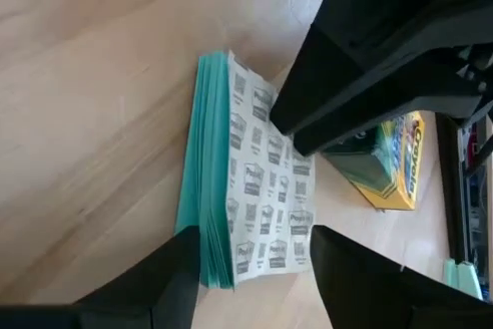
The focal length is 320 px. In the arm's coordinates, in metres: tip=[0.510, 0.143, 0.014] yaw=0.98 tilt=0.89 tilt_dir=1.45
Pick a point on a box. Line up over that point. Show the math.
Box: pixel (375, 158)
Spot straight below the gripper: (232, 233)
Error right in the image ≈ 0.093 m
Error up in the image ≈ 0.031 m
Image right, in the arm's axes = (cos(yaw), sin(yaw)) = (cos(0.98), sin(0.98)) = (0.557, 0.830)
Image up, in the arm's axes = (-sin(yaw), cos(yaw)) = (-0.830, 0.557)
Move = error right · image right + error up · image up = 0.093 · (0.557, 0.830) + 0.031 · (-0.830, 0.557) = (0.026, 0.094) m
Target = tip + move = (0.510, 0.143) + (0.026, 0.094) = (0.536, 0.237) m
Length of the move = √(0.026² + 0.094²) = 0.098 m
Lined up already (within 0.02 m)? 0.098 ≥ 0.02, so no
